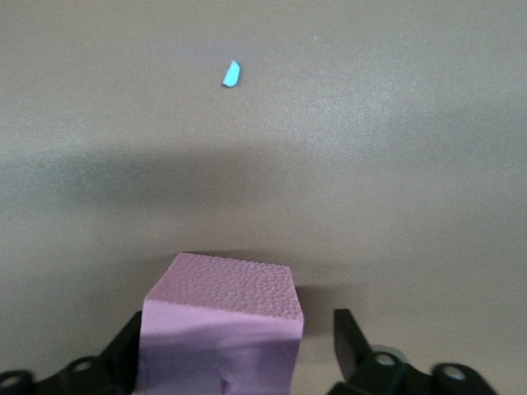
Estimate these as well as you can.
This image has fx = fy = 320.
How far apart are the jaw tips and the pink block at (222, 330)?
approx. 4.9 centimetres

